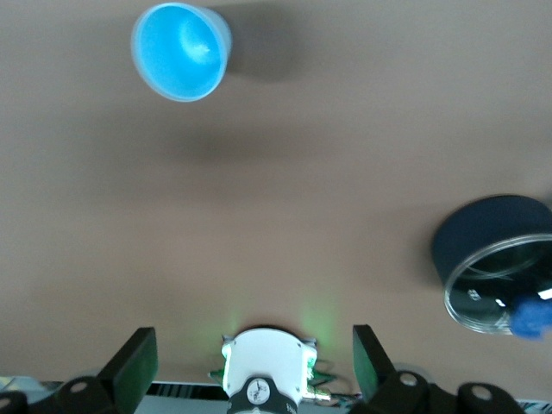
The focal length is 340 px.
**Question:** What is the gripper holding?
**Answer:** Nothing

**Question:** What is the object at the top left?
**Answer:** It is a light blue cup.

**Question:** depth of point x=107, y=244
In cm, please. No need to be exact.
**Answer:** around 54cm

**Question:** Now find how far point x=503, y=78 is from the empty cup at x=179, y=49. In cm, please. No need to be exact.
**Answer:** around 33cm

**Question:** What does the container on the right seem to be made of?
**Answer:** It seems to be made of clear glass or plastic with a dark outer covering.

**Question:** So is the empty cup at x=179, y=49 further from the camera than 10cm, would you say?
**Answer:** yep

**Question:** closest to cam between point x=503, y=78 and point x=123, y=310?
**Answer:** point x=503, y=78

